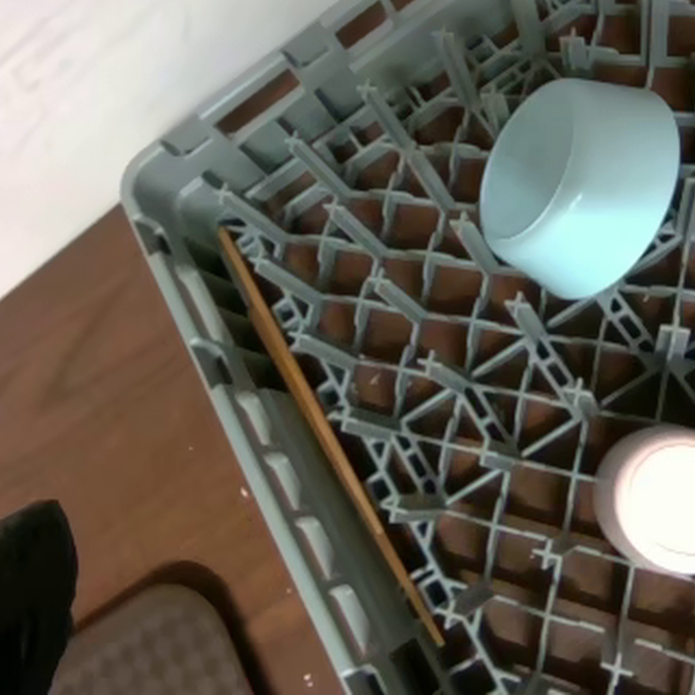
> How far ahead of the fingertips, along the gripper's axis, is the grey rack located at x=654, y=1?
Approximately 0.349 meters
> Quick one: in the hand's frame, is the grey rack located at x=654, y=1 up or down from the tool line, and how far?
0.061 meters up
